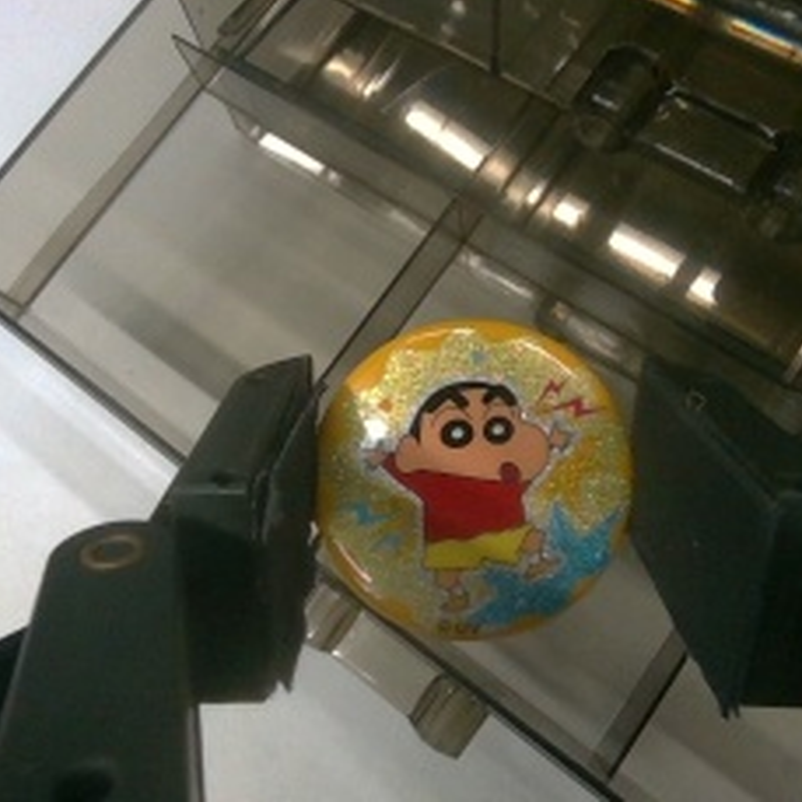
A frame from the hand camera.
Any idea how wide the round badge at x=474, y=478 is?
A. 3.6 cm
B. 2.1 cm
A
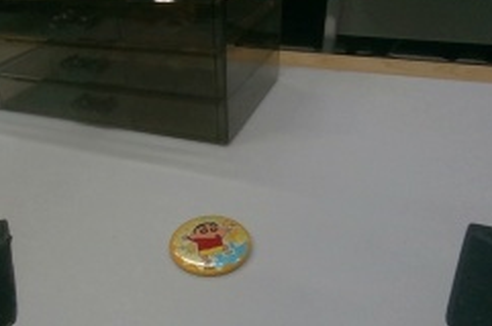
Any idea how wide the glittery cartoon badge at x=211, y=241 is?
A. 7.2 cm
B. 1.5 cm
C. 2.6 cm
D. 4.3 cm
D
